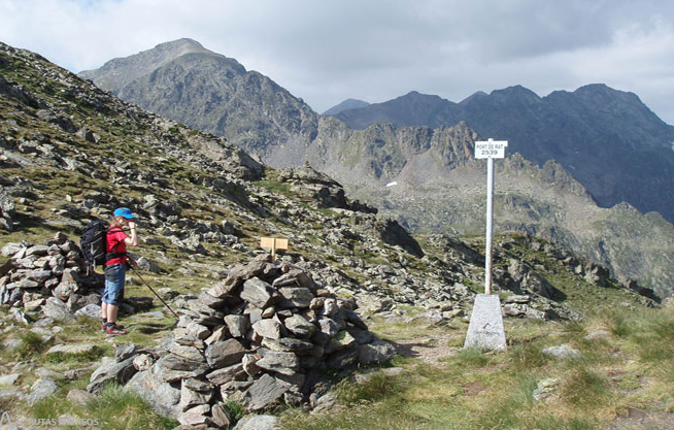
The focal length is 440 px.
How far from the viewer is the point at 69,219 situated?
70.9ft

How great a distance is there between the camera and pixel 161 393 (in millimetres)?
8414

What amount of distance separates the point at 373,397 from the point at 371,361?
59.7 inches

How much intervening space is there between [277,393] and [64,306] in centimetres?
754

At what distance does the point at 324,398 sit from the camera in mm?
8477

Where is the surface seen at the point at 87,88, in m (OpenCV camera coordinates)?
(-44.96, -22.80, 79.78)

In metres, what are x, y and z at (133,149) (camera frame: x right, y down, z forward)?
(-25.59, -8.29, 55.72)

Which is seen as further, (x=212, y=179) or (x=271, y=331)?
(x=212, y=179)

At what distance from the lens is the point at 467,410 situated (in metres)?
8.00

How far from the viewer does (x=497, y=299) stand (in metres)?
11.8

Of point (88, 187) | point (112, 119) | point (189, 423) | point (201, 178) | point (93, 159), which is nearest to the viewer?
point (189, 423)

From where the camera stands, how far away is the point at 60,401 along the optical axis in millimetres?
8196

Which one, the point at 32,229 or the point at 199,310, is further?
the point at 32,229

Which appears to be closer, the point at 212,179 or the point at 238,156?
the point at 212,179

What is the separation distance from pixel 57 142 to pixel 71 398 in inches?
1552

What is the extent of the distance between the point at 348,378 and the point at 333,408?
1.08 metres

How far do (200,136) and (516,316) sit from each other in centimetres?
7034

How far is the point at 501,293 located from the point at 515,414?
4991cm

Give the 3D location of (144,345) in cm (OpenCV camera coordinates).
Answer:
(-458, 312, 1057)

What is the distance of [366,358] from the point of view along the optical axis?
33.3ft

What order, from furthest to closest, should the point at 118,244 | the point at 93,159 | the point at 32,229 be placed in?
the point at 93,159
the point at 32,229
the point at 118,244

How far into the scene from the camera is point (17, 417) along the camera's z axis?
311 inches

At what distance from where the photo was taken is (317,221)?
5670cm
